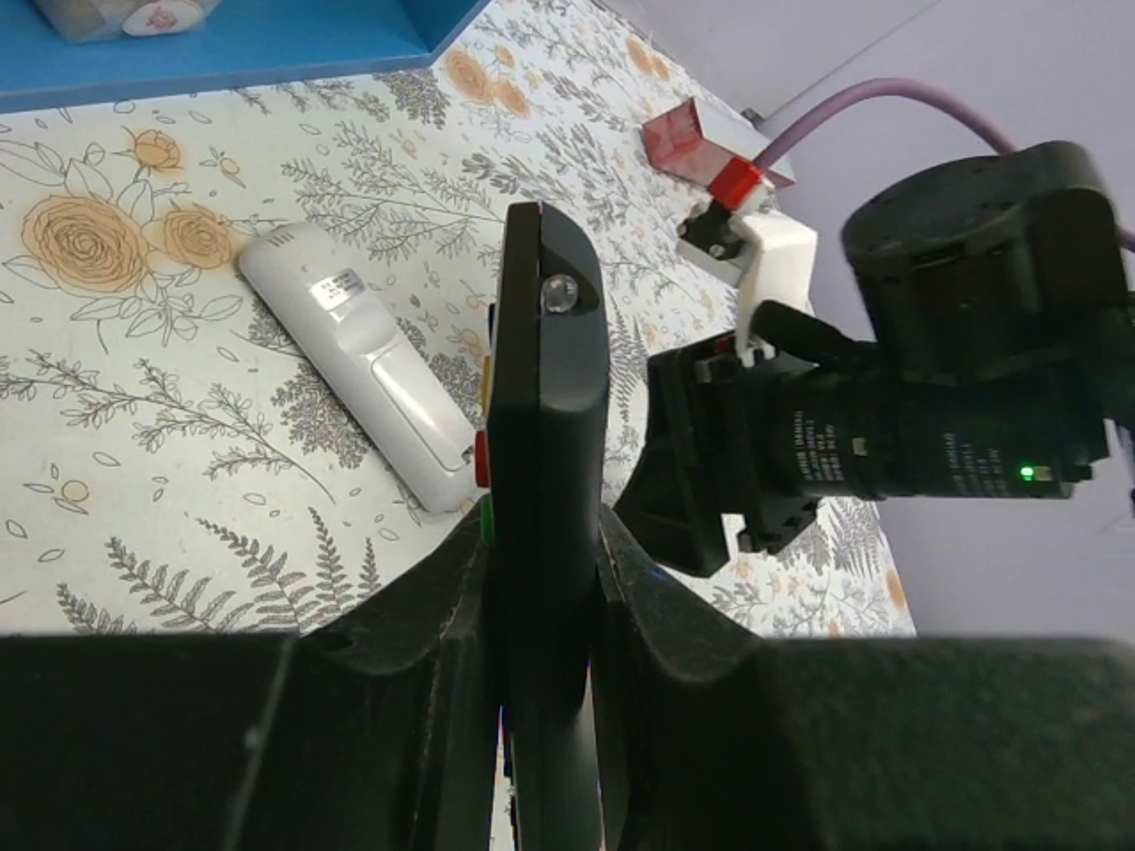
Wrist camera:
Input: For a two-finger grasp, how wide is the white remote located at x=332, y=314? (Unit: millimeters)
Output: Approximately 40 mm
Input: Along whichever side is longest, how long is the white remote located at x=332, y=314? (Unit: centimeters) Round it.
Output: Approximately 14 cm
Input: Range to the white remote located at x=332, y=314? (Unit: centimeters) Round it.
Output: Approximately 29 cm
